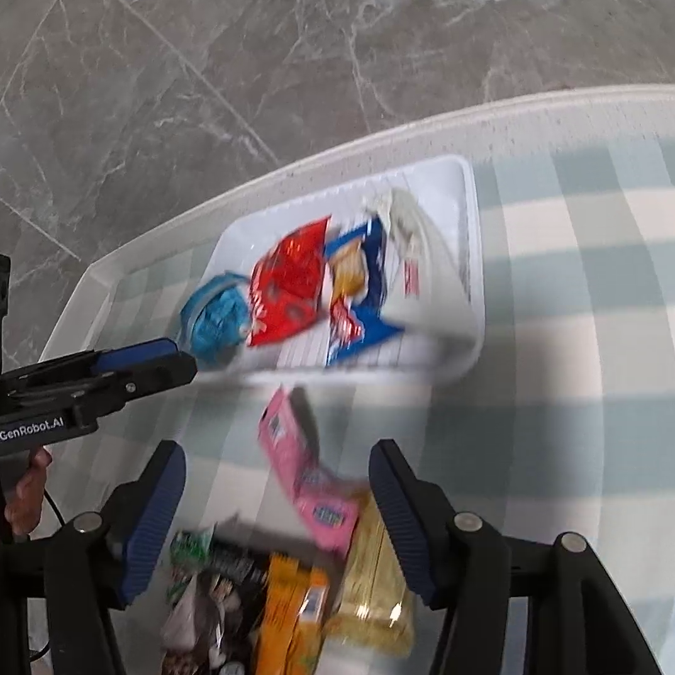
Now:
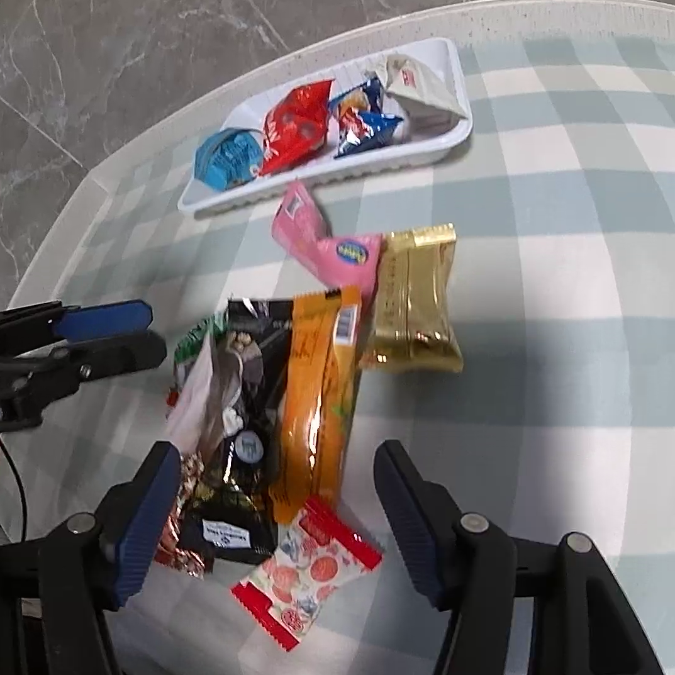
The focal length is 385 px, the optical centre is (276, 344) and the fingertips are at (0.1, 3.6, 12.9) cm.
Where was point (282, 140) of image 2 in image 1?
[269, 317]
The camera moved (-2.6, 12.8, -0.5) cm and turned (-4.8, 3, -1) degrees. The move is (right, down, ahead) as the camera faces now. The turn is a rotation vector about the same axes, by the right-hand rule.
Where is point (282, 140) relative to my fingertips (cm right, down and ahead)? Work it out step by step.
In image 1: (269, 317)
Lens distortion: too large to triangulate
Depth by eye ~ 29.4 cm
Right of the camera ~ 0.6 cm
Down from the camera ~ -17.3 cm
Offset = (right, down, depth) - fingertips = (0.6, -17.3, 29.4) - (0.1, 3.6, 12.9) = (0.5, -20.9, 16.5) cm
Would closing now pinch that exact spot? no
